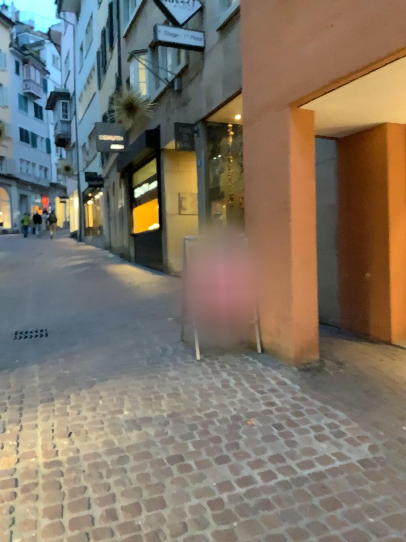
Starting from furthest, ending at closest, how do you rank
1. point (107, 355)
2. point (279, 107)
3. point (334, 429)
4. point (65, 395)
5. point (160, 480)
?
1. point (107, 355)
2. point (279, 107)
3. point (65, 395)
4. point (334, 429)
5. point (160, 480)

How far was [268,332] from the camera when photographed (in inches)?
163

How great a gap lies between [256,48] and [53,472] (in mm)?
3824

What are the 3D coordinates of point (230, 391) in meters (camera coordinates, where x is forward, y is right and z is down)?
(3.35, 0.21, 0.94)

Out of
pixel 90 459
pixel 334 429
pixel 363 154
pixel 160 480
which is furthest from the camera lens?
pixel 363 154

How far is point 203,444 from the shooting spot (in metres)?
2.59

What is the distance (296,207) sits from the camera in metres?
3.91

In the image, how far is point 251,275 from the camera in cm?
432

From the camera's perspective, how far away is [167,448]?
2.55 meters

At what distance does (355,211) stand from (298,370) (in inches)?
75.3

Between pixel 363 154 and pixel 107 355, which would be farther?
pixel 363 154

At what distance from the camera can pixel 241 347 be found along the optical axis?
4.42 m

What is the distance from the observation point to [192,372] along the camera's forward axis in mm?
3764

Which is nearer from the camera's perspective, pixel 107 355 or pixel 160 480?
pixel 160 480

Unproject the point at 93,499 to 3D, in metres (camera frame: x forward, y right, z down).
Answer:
(2.11, -0.51, 1.09)

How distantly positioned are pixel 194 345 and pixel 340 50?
8.82 ft

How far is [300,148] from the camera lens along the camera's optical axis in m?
3.89

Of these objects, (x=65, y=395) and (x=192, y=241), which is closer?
(x=65, y=395)

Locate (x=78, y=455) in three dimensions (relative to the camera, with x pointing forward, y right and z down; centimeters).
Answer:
(251, -69, 105)

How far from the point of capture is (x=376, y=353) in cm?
412

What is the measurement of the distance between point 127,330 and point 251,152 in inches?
91.2

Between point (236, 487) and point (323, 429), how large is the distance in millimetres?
783

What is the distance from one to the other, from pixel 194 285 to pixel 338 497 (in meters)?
2.49
